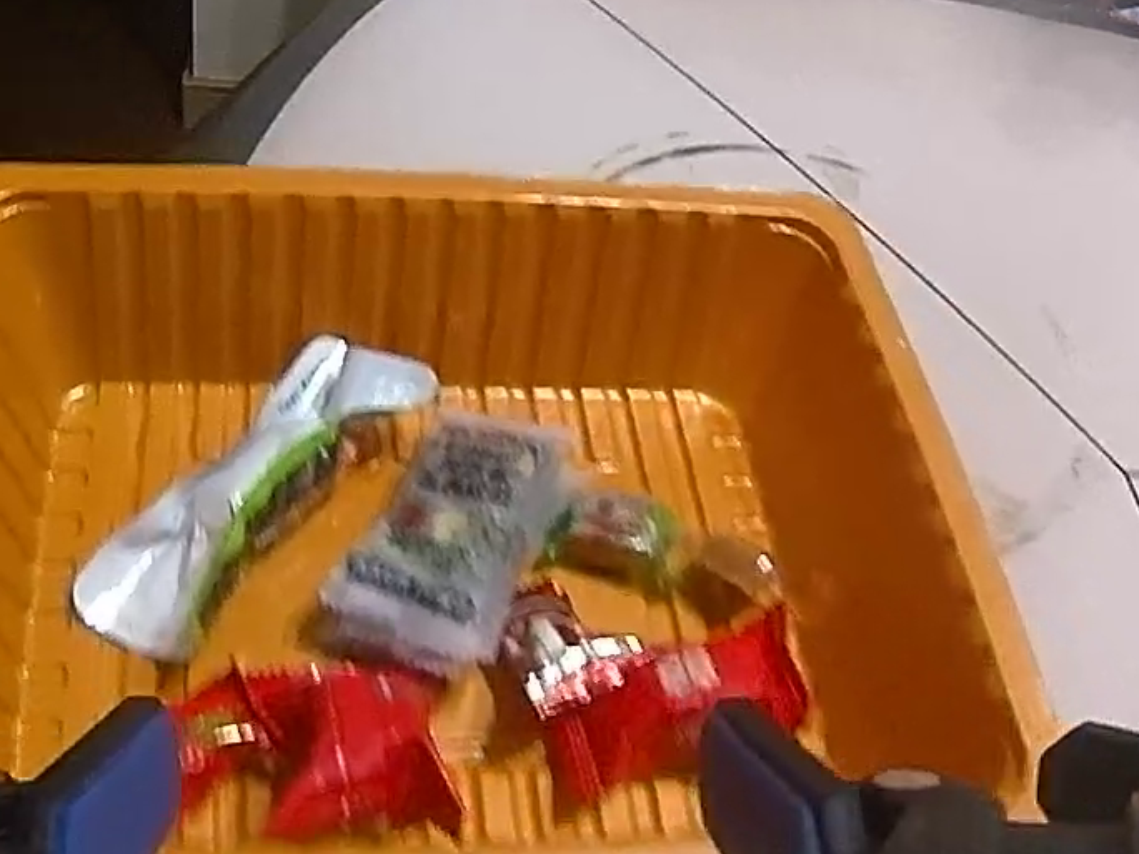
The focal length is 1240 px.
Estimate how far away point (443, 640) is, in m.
0.30
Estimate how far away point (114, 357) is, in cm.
37.2
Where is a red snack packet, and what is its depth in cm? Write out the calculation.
Position in the image: (626, 714)
Edges: (547, 744), (795, 662)
Size in the image = sqrt((795 - 547)**2 + (744 - 662)**2) = 261 px
True size ~ 6.7 cm
Distance from the camera = focal length * true size / size in the image = 1240 * 6.7 / 261 = 31.8 cm
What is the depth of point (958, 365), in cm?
43.4
